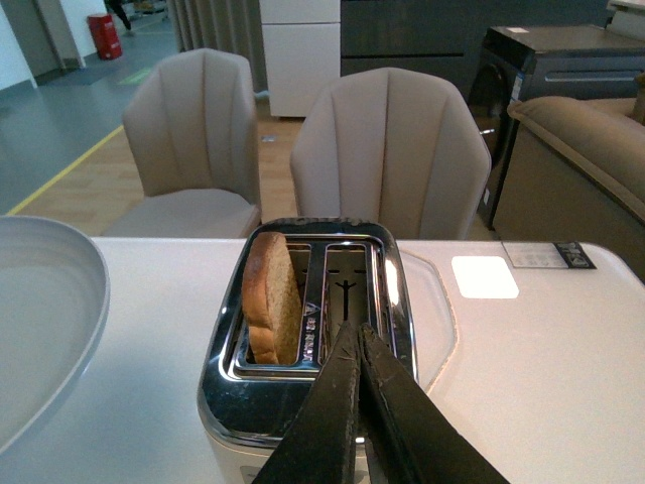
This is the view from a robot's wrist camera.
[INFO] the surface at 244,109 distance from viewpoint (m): 1.28
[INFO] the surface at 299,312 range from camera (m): 0.38
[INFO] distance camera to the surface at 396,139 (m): 1.07
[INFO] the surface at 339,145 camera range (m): 1.07
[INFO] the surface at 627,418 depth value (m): 0.45
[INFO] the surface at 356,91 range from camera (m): 1.04
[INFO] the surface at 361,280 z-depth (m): 0.42
